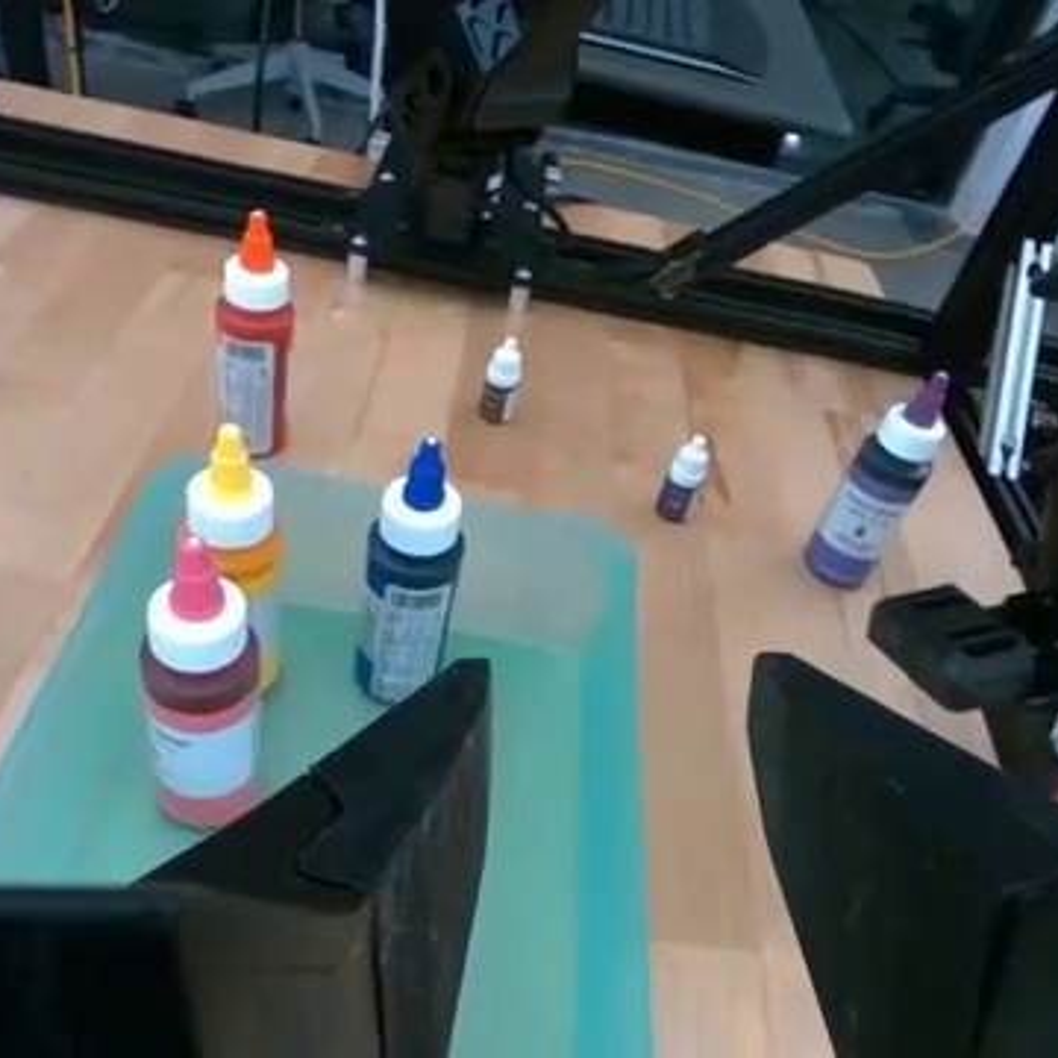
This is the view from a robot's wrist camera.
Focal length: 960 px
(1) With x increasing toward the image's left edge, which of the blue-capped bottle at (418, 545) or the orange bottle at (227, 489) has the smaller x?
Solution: The blue-capped bottle.
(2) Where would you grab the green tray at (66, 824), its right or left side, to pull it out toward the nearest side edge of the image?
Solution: Left.
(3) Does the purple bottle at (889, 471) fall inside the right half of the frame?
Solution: Yes.
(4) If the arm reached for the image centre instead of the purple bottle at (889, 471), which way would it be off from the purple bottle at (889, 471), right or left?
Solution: Left.
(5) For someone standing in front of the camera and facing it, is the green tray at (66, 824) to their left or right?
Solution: Right.
